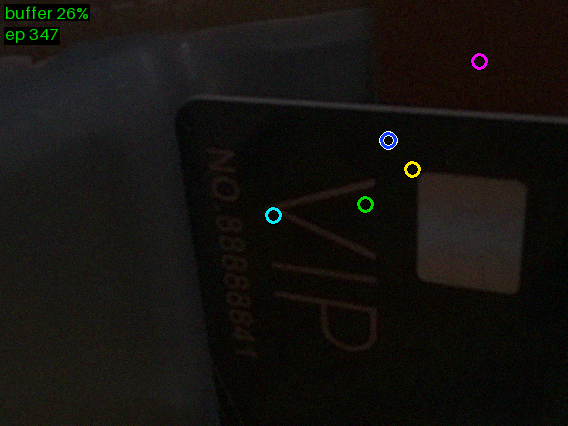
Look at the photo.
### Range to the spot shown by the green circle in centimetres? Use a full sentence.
In this image, the depth of the spot shown by the green circle is roughly 7.4 cm.

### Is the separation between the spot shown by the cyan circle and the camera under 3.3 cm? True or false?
false

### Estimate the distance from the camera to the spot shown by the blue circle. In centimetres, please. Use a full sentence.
The depth of the spot shown by the blue circle is 7.0 cm.

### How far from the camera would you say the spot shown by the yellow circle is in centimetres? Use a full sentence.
Looking through the camera, the spot shown by the yellow circle is about 7.1 cm away.

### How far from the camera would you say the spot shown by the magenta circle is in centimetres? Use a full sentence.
The z-distance from the camera to the spot shown by the magenta circle is 8.3 cm.

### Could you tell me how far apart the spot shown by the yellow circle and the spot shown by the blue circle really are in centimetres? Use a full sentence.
From the spot shown by the yellow circle to the spot shown by the blue circle it is 0.3 cm.

